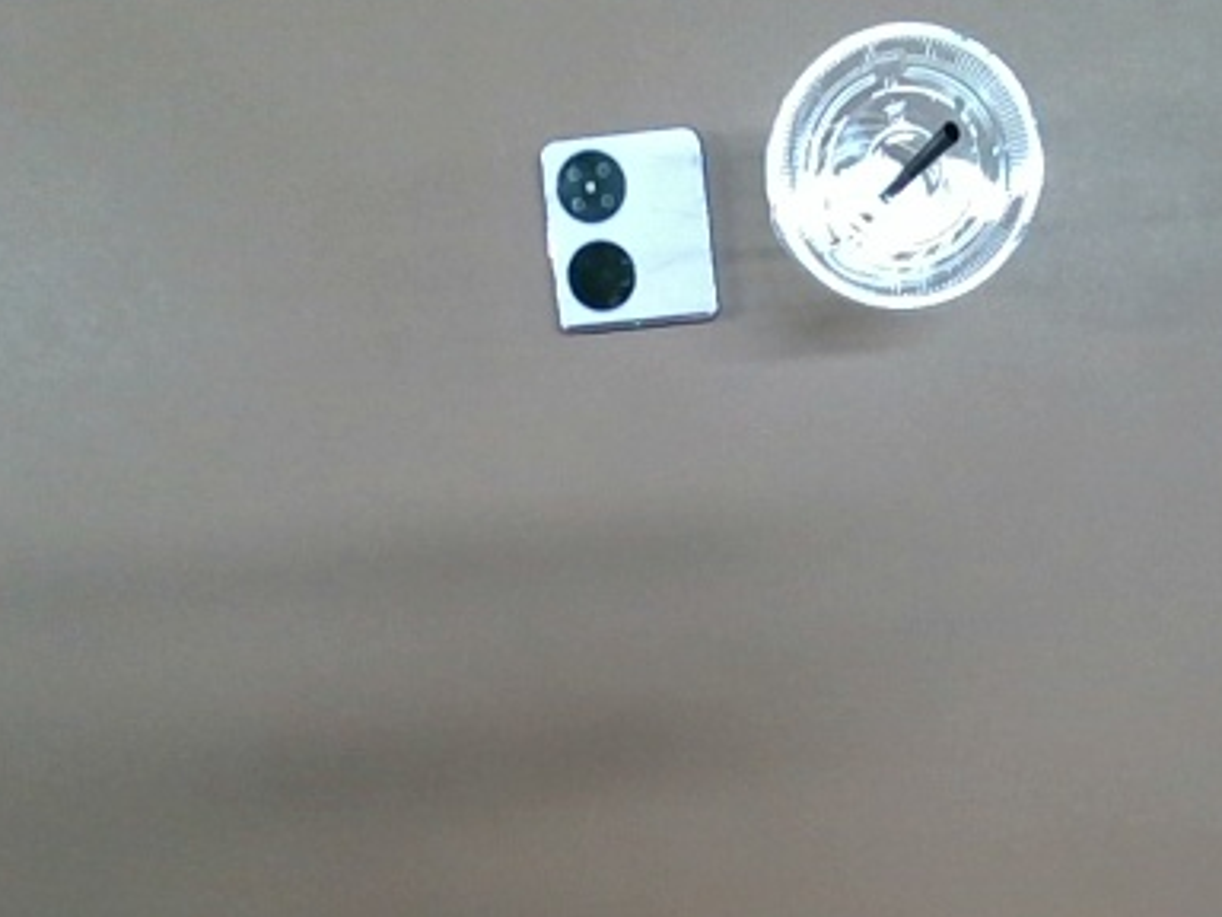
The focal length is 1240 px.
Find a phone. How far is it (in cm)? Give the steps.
Position in the image: (625, 192)
Edge pixels: (620, 135), (637, 325)
Apparent span = √((637 − 620)² + (325 − 135)²) = 191 px
Physical span ≈ 8.5 cm
Distance = focal length × physical span / apparent span = 1240 × 8.5 / 191 = 55.2 cm
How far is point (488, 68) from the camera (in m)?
0.564
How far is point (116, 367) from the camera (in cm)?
59.7
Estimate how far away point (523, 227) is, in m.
0.578
